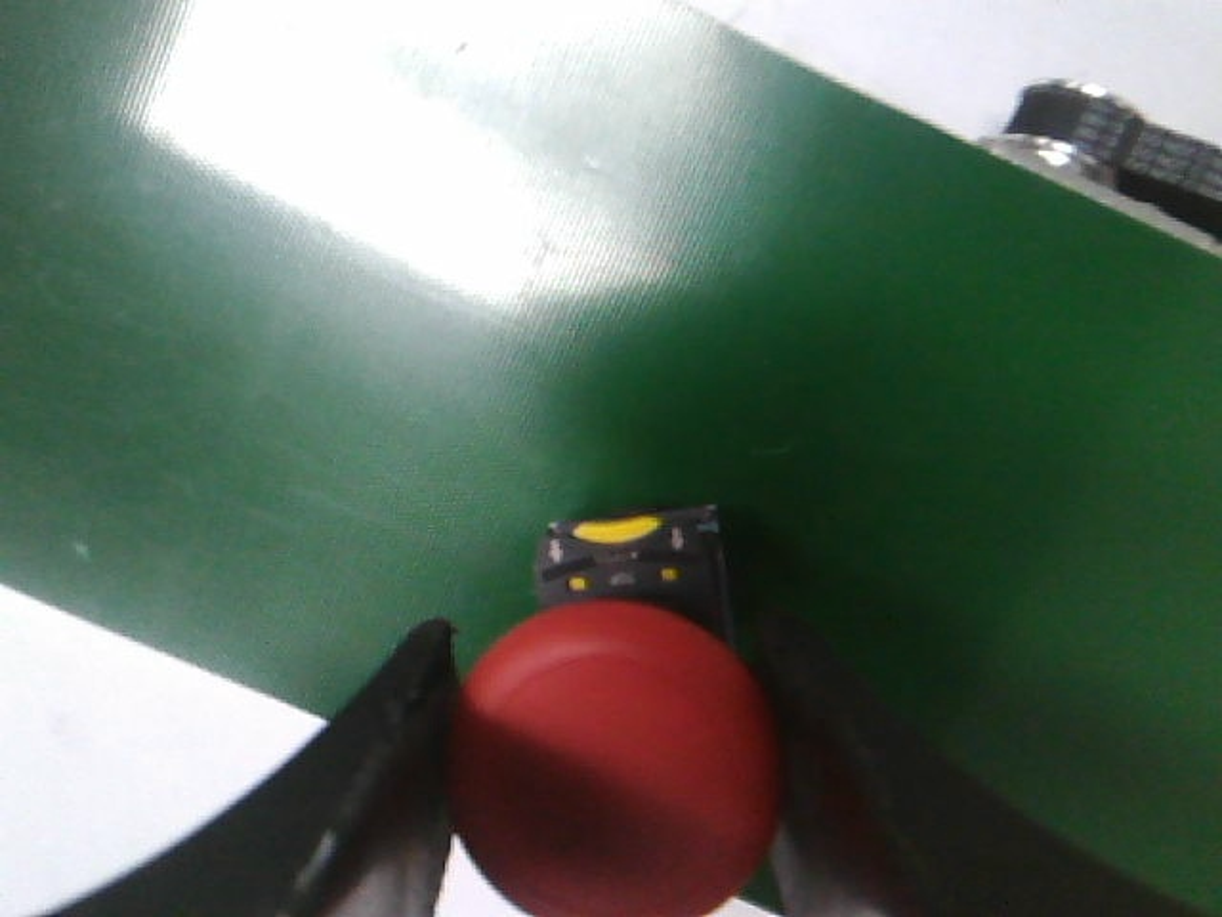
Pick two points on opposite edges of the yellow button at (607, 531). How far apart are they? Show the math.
Real size ≈ 1.1 cm
Opposite edges: (575, 535), (659, 527)
Size in the image = √((659 − 575)² + (535 − 527)²) = 84 px
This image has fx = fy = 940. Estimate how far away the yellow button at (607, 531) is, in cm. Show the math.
Depth = focal length × real size ÷ size in the image = 940 × 1.1 ÷ 84 = 12.3 cm
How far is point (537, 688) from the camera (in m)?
0.096
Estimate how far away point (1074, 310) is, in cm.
17.6
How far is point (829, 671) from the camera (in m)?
0.097
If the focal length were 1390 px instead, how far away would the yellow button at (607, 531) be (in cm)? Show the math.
Depth = focal length × real size ÷ size in the image = 1390 × 1.1 ÷ 84 = 18.2 cm
